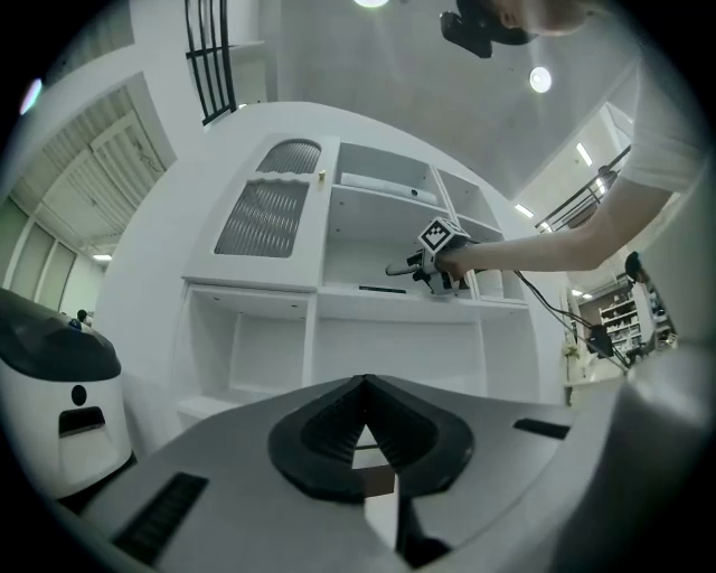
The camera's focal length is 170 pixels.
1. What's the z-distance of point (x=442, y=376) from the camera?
53.3 cm.
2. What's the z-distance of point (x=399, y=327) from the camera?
56.8 cm.
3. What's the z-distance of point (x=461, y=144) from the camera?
252.6 cm.
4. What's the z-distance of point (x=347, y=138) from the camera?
102.4 cm.
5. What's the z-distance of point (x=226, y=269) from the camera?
27.6 cm.
